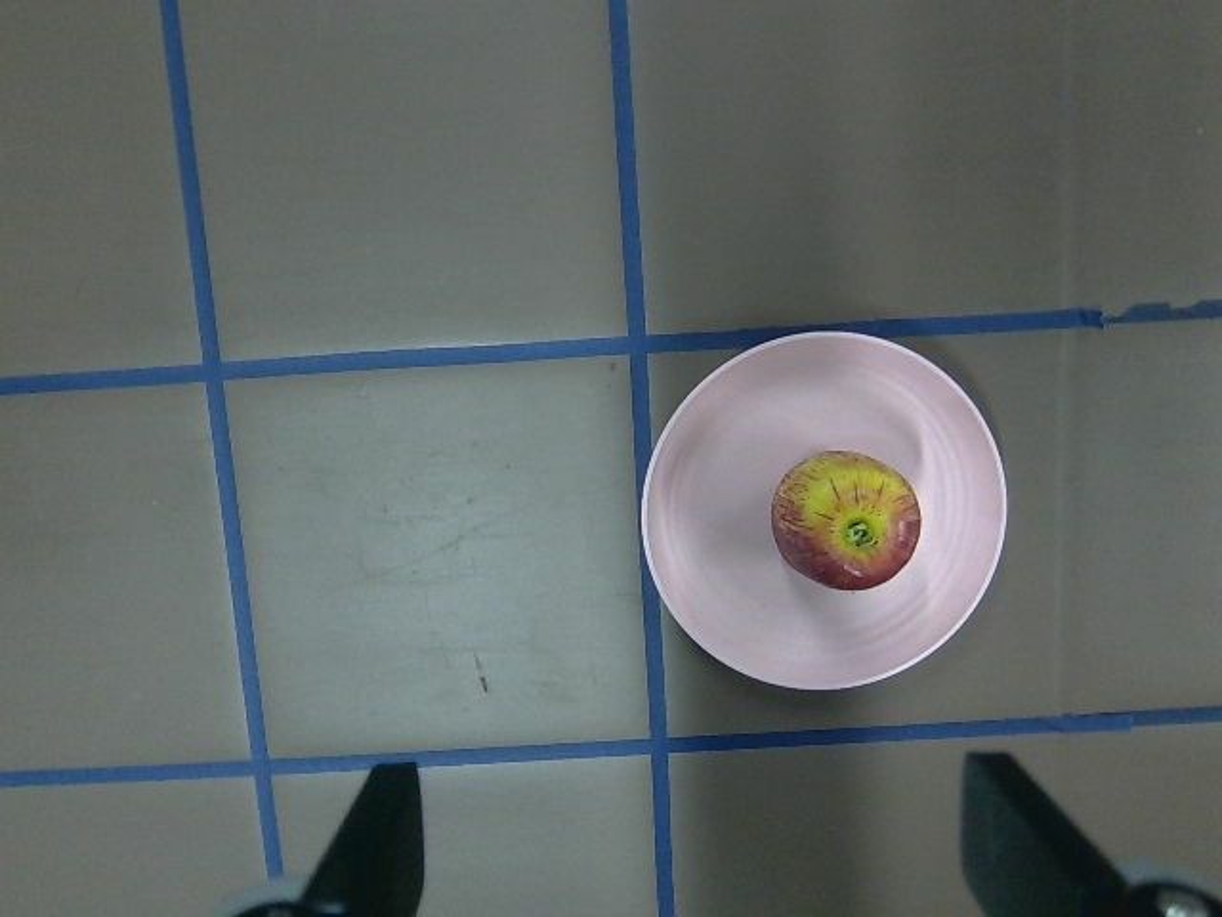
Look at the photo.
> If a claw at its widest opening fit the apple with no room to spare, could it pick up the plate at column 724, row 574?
no
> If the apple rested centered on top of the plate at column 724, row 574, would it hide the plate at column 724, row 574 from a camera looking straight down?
no
